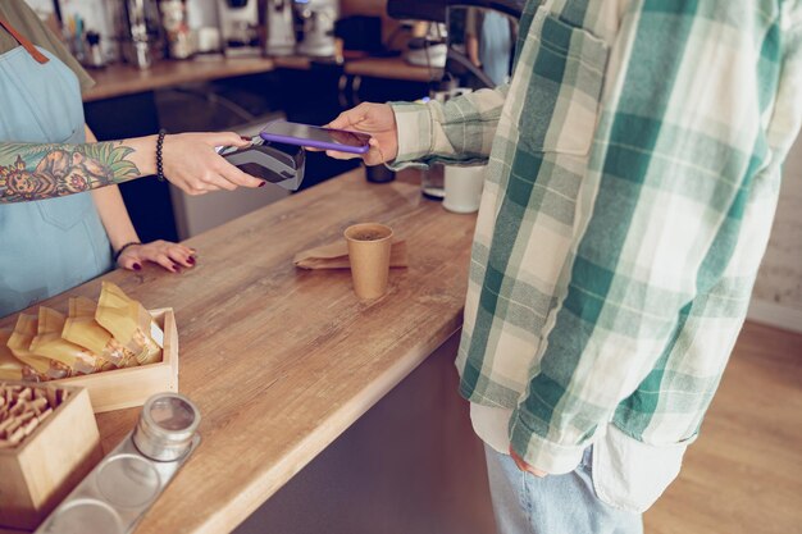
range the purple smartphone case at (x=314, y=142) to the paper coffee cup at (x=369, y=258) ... 0.18 meters
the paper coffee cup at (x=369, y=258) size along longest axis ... 0.11 meters
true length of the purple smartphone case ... 0.16 meters
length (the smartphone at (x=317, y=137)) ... 0.15 meters
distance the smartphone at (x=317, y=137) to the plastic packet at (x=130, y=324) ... 0.39 meters
